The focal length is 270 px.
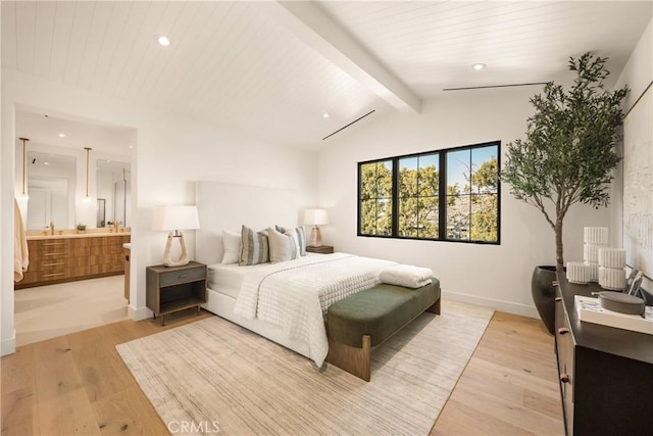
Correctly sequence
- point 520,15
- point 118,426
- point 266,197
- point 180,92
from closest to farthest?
point 118,426 < point 520,15 < point 180,92 < point 266,197

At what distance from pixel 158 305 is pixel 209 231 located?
112 cm

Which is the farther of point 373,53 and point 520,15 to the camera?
point 373,53

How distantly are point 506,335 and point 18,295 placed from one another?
6.70 m

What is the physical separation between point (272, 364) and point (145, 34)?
3.04m

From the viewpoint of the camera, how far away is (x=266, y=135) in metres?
4.61

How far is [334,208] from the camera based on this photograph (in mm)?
5484

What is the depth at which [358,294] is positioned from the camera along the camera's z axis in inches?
105

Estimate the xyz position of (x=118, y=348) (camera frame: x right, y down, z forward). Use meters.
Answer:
(-1.95, 1.23, 2.57)

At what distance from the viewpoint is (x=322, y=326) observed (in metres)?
2.24

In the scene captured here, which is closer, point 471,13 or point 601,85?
point 471,13

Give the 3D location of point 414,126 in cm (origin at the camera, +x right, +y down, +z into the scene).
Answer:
(140, -146, 434)

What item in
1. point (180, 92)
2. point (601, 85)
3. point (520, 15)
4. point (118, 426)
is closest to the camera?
point (118, 426)

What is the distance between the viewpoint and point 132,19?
221 cm

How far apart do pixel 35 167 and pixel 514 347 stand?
25.2 ft

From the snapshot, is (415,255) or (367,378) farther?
(415,255)

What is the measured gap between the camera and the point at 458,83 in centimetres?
342

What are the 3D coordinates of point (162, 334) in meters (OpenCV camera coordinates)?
(-1.74, 1.23, 2.90)

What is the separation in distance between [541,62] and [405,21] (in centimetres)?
150

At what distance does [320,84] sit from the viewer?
11.5 ft

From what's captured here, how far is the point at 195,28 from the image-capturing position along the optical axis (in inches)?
93.8

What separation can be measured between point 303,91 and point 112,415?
361 cm

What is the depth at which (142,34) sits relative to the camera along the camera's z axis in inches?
92.7
